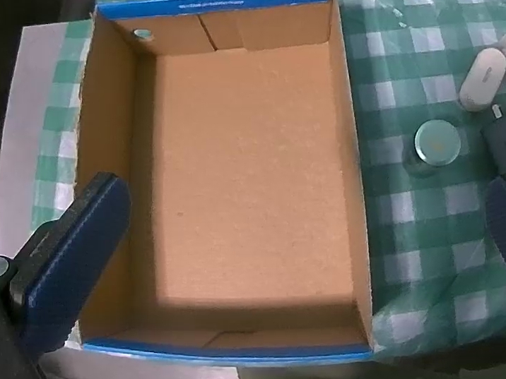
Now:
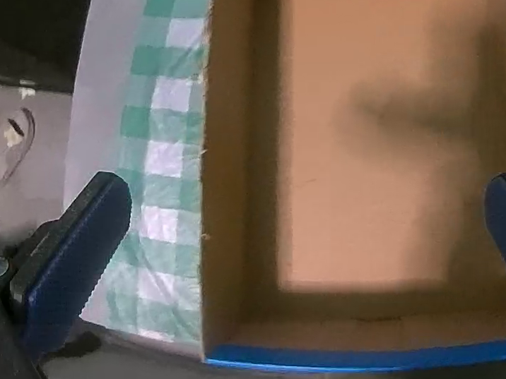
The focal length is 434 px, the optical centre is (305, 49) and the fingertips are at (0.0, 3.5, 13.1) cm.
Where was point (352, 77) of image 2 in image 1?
[214, 129]
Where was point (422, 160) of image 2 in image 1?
[273, 198]
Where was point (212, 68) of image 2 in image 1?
[83, 124]
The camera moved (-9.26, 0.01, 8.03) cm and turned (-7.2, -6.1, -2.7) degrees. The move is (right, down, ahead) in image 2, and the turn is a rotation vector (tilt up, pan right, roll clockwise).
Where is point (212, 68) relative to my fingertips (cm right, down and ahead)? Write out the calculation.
In image 1: (83, 124)
Lens distortion: too large to triangulate
Depth ≈ 27.3 cm
Right of the camera = (x - centre x) × depth / focal length = (212 - 305) × 27.3 / 434 = -5.9 cm
Down from the camera = (y - centre y) × depth / focal length = (68 - 49) × 27.3 / 434 = 1.2 cm
From the fingertips = (right, down, depth) - fingertips = (-5.9, 1.2, 27.3) - (0.0, 3.5, 13.1) = (-5.9, -2.3, 14.2) cm
Would the fingertips close on that exact spot? no
